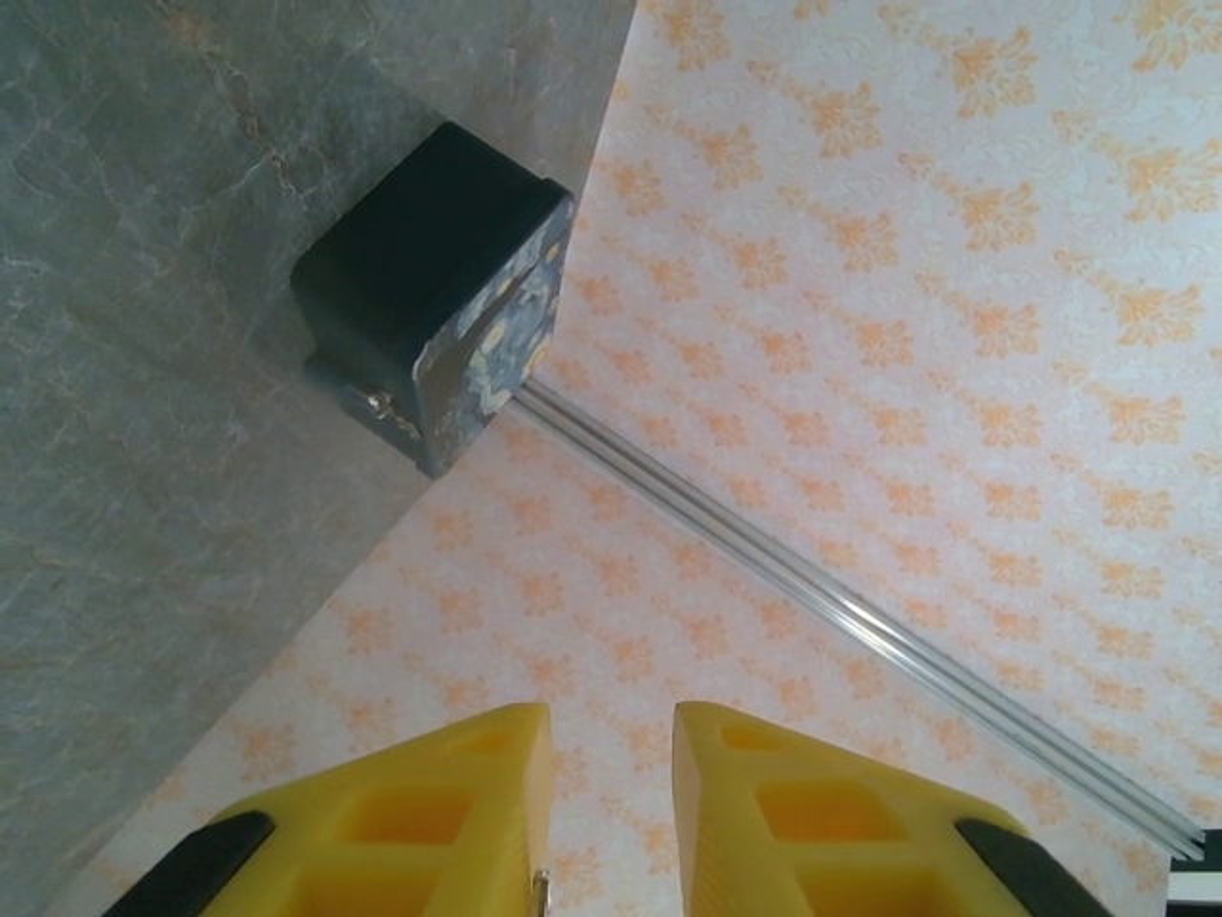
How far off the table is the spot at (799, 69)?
Its height is 113 mm.
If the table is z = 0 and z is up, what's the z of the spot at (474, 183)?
It's 36 mm up.
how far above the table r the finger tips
The tips are 206 mm up.
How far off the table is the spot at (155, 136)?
Its height is 0 mm.
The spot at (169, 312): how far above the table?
Its height is 0 mm.
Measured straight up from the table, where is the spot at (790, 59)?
It's 104 mm up.
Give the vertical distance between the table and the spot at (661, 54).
Its height is 16 mm.
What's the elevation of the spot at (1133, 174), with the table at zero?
Its height is 325 mm.
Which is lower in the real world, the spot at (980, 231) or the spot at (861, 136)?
The spot at (861, 136) is lower.
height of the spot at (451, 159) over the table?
It's 18 mm up.
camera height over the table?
The camera is at 193 mm.
